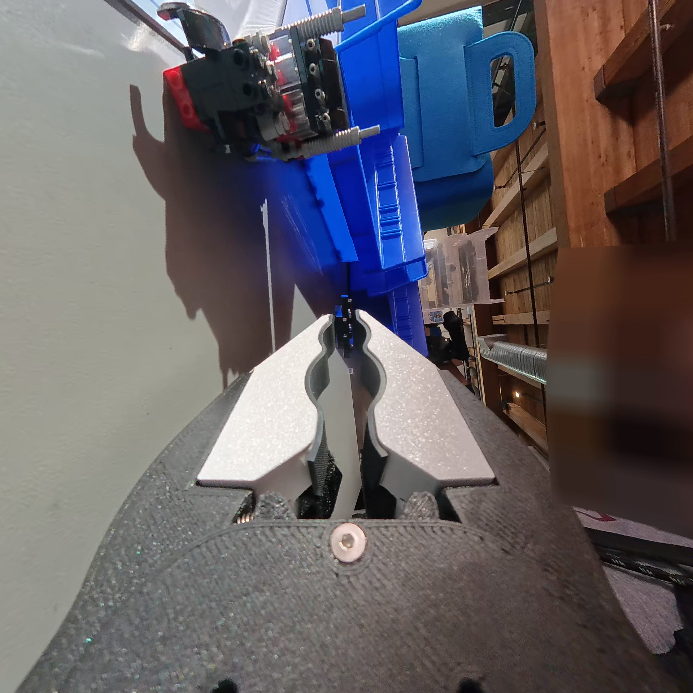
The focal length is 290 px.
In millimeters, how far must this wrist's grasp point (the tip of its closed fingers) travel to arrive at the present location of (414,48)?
650

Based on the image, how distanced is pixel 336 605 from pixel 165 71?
15.7cm

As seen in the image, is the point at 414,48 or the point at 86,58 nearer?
the point at 86,58

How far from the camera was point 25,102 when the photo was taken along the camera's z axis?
0.061 meters

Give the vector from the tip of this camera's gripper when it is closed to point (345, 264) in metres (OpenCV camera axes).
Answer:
(-0.001, -0.097, 0.246)

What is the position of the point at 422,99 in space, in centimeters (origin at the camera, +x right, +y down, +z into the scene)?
(13.7, -44.8, 52.8)

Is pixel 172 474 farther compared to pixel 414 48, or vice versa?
pixel 414 48

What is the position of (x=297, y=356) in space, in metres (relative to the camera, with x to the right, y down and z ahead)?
(-0.017, 0.004, 0.102)

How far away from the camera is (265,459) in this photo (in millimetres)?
68

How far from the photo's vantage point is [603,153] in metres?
3.117

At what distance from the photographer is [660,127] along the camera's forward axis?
2.109m

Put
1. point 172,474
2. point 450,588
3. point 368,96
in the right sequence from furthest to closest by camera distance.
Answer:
point 368,96 → point 172,474 → point 450,588

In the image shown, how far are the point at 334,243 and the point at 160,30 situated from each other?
0.774ft

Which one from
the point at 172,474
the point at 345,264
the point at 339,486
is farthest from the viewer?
the point at 345,264

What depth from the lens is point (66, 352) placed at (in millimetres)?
63

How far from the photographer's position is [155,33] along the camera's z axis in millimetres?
99

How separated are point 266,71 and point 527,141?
6670 mm

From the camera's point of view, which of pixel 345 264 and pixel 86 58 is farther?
pixel 345 264

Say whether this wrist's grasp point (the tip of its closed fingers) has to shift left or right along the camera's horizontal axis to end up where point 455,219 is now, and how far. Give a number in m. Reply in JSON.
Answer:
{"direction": "right", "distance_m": 0.253}

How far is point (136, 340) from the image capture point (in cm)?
7.9

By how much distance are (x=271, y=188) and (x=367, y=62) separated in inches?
14.43

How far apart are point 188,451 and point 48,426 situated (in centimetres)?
2.6

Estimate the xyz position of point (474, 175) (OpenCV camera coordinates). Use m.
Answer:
(0.236, -0.317, 0.539)

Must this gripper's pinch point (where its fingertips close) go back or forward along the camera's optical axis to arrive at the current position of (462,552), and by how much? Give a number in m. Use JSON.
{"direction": "back", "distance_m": 0.103}

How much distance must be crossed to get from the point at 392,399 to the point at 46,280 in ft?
0.279

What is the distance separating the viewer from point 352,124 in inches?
16.56

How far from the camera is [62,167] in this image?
2.61 inches
